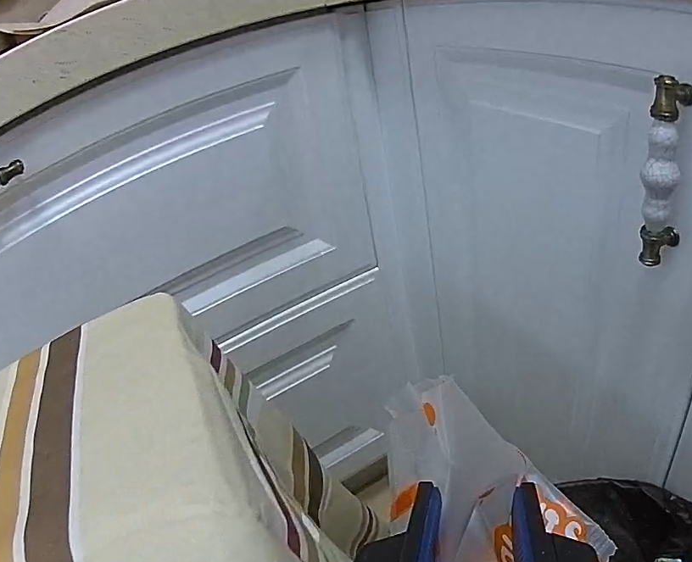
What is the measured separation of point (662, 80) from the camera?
0.730ft

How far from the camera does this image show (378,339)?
2.293ft

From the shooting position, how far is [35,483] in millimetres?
224

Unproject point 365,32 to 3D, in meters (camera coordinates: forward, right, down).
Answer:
(0.525, 0.007, -0.270)

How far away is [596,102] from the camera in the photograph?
0.302m

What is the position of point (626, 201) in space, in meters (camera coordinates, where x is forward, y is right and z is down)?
(0.309, 0.181, -0.059)

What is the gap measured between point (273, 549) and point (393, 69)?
466mm

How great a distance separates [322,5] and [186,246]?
273 millimetres

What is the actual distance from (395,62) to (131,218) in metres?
0.298

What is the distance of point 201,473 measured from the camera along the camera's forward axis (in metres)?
0.206

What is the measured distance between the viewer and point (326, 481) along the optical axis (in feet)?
1.590

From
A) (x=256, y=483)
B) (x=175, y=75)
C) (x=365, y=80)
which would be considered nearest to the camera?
(x=256, y=483)

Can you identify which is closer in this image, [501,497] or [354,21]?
[501,497]

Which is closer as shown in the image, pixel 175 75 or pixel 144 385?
pixel 144 385

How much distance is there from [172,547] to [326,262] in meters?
0.460

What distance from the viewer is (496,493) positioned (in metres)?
0.116

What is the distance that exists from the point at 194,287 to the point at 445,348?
323mm

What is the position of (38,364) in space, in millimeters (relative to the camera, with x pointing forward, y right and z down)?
(329, -227, 47)

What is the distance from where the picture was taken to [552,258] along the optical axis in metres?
0.405

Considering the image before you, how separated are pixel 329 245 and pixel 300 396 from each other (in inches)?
7.94

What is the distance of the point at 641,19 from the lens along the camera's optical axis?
0.795 ft

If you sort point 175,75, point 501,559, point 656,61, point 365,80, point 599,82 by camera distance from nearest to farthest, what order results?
point 501,559
point 656,61
point 599,82
point 175,75
point 365,80

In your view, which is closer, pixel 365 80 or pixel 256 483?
pixel 256 483
